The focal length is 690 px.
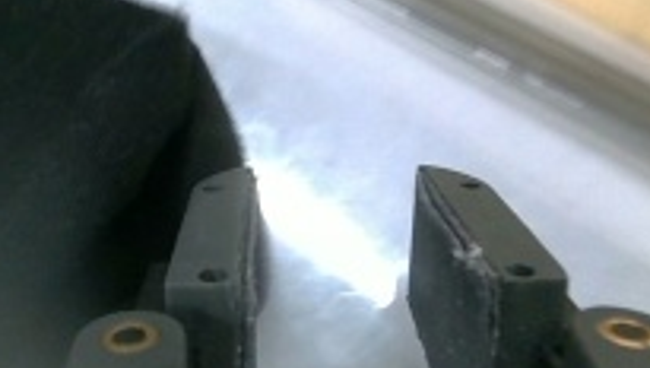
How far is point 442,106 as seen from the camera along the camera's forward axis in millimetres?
148

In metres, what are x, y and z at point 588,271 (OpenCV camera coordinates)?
(0.049, 0.016, 0.132)

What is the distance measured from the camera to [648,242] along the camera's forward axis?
0.135 metres

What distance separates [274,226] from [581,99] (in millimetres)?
70

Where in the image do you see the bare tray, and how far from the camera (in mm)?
(559, 71), 150 mm

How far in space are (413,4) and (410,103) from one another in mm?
26

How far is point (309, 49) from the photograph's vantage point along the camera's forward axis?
15.4 centimetres

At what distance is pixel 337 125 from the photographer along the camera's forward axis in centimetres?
14.5

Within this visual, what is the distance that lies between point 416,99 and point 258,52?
37 millimetres

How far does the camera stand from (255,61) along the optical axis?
153 mm

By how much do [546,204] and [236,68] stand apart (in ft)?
0.233

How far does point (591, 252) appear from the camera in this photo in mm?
134

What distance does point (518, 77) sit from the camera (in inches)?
5.93

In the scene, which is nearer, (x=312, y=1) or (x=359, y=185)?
(x=359, y=185)

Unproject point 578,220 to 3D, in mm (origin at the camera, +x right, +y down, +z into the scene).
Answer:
(48, 7, 136)

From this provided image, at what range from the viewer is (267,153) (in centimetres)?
14.2
